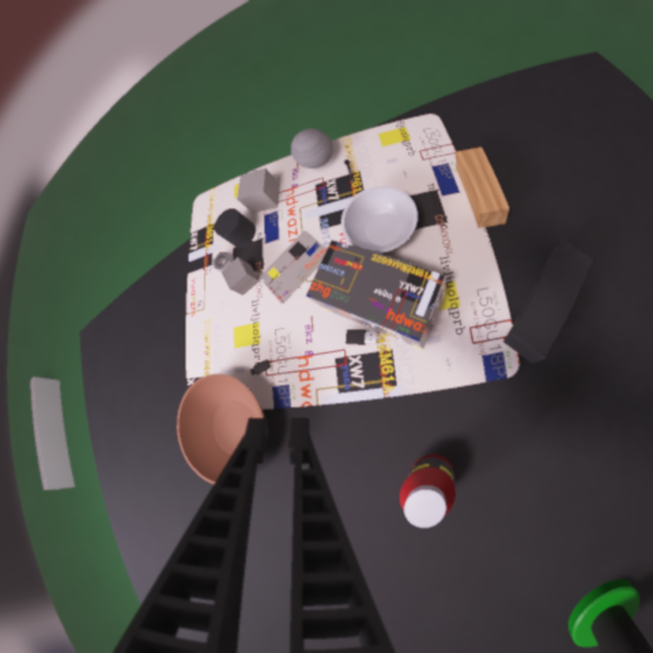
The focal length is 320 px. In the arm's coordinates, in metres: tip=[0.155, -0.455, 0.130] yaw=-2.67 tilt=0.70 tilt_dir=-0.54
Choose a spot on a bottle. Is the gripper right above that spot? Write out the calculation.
Bottle: pixel (429, 491)
Going straight down, the gripper lands at: (386, 405)
Offset right in the image ≈ 0.048 m
Offset up in the image ≈ -0.063 m
Image right, in the arm's axes = (cos(yaw), sin(yaw)) = (cos(-2.67), sin(-2.67)) = (-0.891, -0.454)
Image up, in the arm's axes = (-sin(yaw), cos(yaw)) = (0.454, -0.891)
Move = offset right × image right + offset up × image up = 0.048 × (-0.891, -0.454) + (-0.063) × (0.454, -0.891) = (-0.071, 0.034) m
Goal = tip + move = (0.155, -0.455) + (-0.071, 0.034) = (0.084, -0.421) m
Distance to move = √((-0.071)² + 0.034²) = 0.079 m
Lined up (within 0.02 m)? 0.079 ≥ 0.02, so no
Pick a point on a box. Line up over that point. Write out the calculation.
Box: pixel (378, 291)
Going straight down, the gripper lands at: (386, 405)
Offset right in the image ≈ 0.008 m (as if seen from straight overhead; perspective puts the point's pixel left of the landing spot)
Offset up in the image ≈ 0.102 m
Image right, in the arm's axes = (cos(yaw), sin(yaw)) = (cos(-2.67), sin(-2.67)) = (-0.891, -0.454)
Image up, in the arm's axes = (-sin(yaw), cos(yaw)) = (0.454, -0.891)
Move = offset right × image right + offset up × image up = 0.008 × (-0.891, -0.454) + 0.102 × (0.454, -0.891) = (0.039, -0.095) m
Goal = tip + move = (0.155, -0.455) + (0.039, -0.095) = (0.194, -0.550) m
Distance to move = √(0.039² + (-0.095)²) = 0.103 m
Lined up to begin with (within 0.02 m)? 0.103 ≥ 0.02, so no
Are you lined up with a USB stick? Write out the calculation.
USB stick: pixel (359, 338)
Going straight down, the gripper lands at: (386, 405)
Offset right in the image ≈ -0.023 m
Offset up in the image ≈ 0.071 m
Image right, in the arm's axes = (cos(yaw), sin(yaw)) = (cos(-2.67), sin(-2.67)) = (-0.891, -0.454)
Image up, in the arm's axes = (-sin(yaw), cos(yaw)) = (0.454, -0.891)
Move = offset right × image right + offset up × image up = -0.023 × (-0.891, -0.454) + 0.071 × (0.454, -0.891) = (0.053, -0.053) m
Goal = tip + move = (0.155, -0.455) + (0.053, -0.053) = (0.208, -0.508) m
Distance to move = √(0.053² + (-0.053)²) = 0.075 m
Lined up (within 0.02 m)? 0.075 ≥ 0.02, so no
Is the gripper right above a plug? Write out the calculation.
Plug: pixel (260, 367)
Going straight down, the gripper lands at: (386, 405)
Offset right in the image ≈ -0.145 m
Offset up in the image ≈ 0.046 m
Image right, in the arm's axes = (cos(yaw), sin(yaw)) = (cos(-2.67), sin(-2.67)) = (-0.891, -0.454)
Image up, in the arm's axes = (-sin(yaw), cos(yaw)) = (0.454, -0.891)
Move = offset right × image right + offset up × image up = -0.145 × (-0.891, -0.454) + 0.046 × (0.454, -0.891) = (0.150, 0.025) m
Goal = tip + move = (0.155, -0.455) + (0.150, 0.025) = (0.305, -0.430) m
Distance to move = √(0.150² + 0.025²) = 0.152 m
Lined up (within 0.02 m)? 0.152 ≥ 0.02, so no
